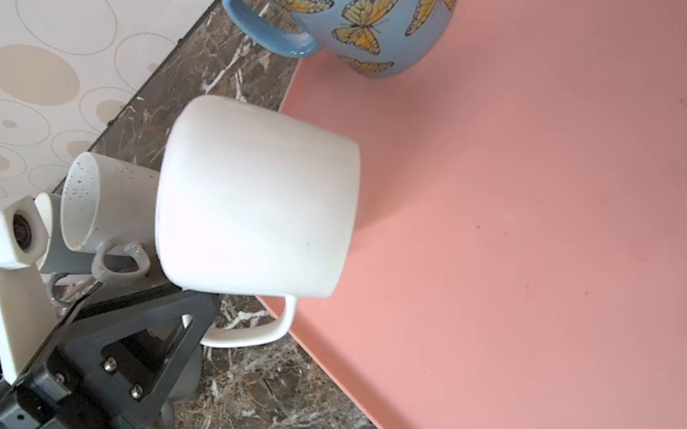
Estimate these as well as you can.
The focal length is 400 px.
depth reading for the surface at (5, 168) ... 61.7 centimeters.
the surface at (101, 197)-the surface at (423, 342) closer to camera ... The surface at (423, 342).
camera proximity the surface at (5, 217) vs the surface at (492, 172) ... The surface at (5, 217).
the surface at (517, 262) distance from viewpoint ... 22.4 centimeters.
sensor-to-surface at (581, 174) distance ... 21.5 centimeters.
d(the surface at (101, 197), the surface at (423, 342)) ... 28.6 centimeters.
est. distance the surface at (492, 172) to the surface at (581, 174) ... 4.0 centimeters.
